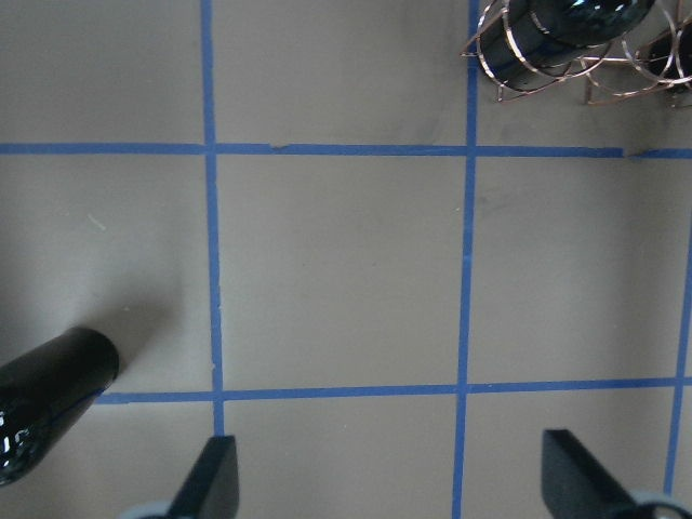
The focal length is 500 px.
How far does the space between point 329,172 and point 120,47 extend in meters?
0.213

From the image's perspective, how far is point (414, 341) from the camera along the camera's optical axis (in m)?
0.500

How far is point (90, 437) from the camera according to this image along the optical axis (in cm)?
48.5

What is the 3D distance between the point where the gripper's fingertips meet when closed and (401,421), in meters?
0.370

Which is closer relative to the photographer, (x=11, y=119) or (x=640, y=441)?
(x=11, y=119)

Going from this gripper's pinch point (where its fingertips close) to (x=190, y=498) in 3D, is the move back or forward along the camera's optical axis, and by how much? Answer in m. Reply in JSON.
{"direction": "back", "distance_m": 0.049}

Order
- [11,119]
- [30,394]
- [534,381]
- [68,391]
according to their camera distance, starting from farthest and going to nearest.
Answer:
[534,381], [11,119], [68,391], [30,394]

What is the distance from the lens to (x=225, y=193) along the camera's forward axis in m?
0.463

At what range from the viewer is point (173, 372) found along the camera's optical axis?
483 millimetres

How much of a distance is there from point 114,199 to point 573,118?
440mm

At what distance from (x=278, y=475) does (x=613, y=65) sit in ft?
1.713

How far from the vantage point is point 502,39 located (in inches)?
15.37

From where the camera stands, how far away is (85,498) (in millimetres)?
493

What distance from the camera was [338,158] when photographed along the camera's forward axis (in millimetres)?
468

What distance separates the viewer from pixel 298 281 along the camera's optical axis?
481mm

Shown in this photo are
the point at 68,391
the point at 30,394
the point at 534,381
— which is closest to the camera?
the point at 30,394

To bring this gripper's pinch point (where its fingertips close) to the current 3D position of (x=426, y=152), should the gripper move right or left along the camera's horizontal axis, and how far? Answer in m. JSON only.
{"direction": "right", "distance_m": 0.060}

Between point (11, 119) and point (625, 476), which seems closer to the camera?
point (11, 119)

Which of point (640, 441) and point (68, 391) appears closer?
point (68, 391)

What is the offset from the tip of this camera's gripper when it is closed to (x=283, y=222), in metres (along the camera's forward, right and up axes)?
(0.313, -0.076, 0.092)

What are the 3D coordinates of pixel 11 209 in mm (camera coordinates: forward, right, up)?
(449, -308, 42)

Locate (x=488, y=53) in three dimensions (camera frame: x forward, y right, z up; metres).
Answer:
(0.415, 0.113, 0.169)

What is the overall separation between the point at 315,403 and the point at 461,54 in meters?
0.364

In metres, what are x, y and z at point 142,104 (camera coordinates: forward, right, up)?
(0.446, -0.188, 0.136)

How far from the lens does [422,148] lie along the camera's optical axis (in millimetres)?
474

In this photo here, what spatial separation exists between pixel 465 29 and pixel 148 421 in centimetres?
48.0

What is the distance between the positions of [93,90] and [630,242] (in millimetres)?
533
